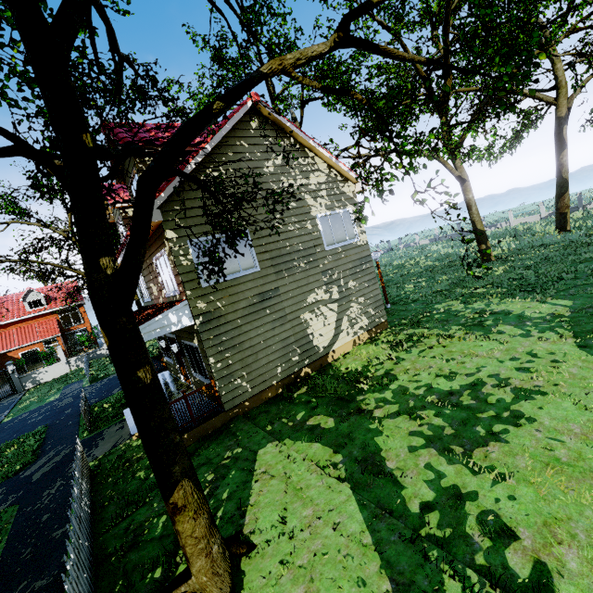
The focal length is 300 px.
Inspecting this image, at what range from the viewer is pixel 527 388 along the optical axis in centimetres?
659

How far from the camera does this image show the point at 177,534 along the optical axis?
4.04 m

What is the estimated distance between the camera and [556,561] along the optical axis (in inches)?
134

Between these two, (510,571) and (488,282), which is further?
(488,282)

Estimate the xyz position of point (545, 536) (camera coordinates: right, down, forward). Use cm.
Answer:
(314, 302, 374)

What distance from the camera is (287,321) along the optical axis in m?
10.3

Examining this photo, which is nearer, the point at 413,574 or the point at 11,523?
the point at 413,574

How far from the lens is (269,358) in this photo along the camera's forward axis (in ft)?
32.1

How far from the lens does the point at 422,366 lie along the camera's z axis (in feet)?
29.3

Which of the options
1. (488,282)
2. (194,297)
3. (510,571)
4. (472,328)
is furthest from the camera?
(488,282)

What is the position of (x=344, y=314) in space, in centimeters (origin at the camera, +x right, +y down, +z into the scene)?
(190, 72, 1183)

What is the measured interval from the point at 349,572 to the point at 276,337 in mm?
6603

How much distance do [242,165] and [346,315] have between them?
670 centimetres

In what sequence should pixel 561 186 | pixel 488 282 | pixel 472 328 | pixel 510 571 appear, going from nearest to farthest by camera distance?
pixel 510 571 < pixel 472 328 < pixel 488 282 < pixel 561 186

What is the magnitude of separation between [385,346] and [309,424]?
489cm

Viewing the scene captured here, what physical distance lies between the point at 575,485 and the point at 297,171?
34.7ft

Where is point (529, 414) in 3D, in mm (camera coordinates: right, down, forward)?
(4577, 2321, 5824)

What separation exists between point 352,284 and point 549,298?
292 inches

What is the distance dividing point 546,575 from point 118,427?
12.2m

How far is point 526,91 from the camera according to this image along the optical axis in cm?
2245

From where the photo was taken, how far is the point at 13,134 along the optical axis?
163 inches

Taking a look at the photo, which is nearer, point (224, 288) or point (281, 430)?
point (281, 430)

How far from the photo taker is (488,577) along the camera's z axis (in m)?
3.50
